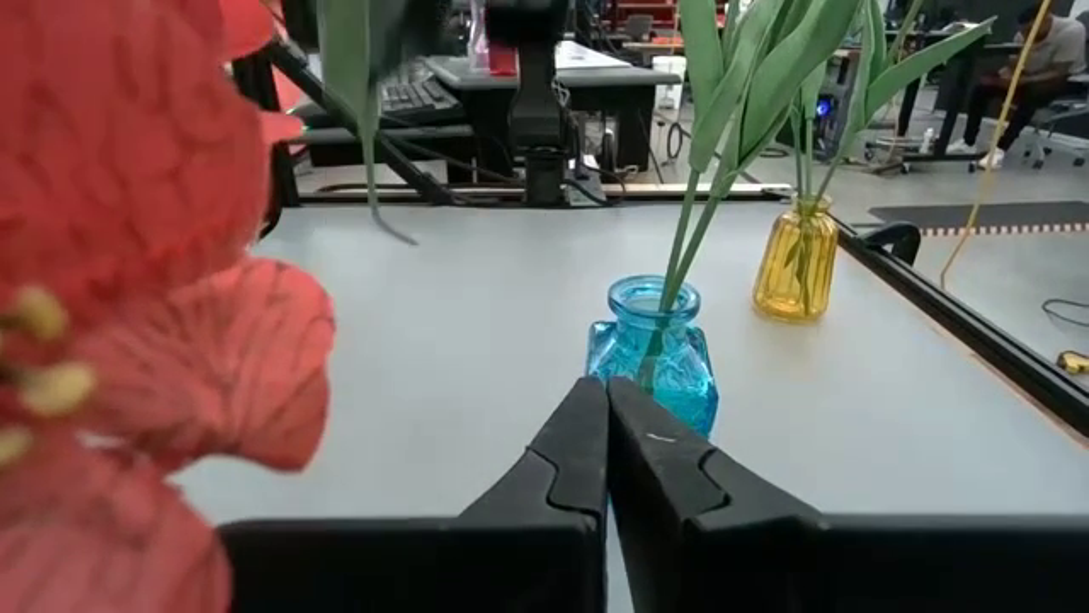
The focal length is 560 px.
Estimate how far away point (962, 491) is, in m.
0.334
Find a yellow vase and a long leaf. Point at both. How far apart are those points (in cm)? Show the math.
Yellow vase: at (792, 290), depth: about 51.0 cm
Long leaf: at (894, 79), depth: about 37.8 cm
Gap across the image: about 14.0 cm
Depth gap = 51.0 - 37.8 = 13.2 cm
Total distance = sqrt(gap across the image^2 + depth gap^2) = sqrt(14.0^2 + 13.2^2) = 19.2 cm
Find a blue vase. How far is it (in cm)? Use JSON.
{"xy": [683, 389], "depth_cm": 27.4}
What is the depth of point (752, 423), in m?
0.390
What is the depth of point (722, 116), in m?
0.250
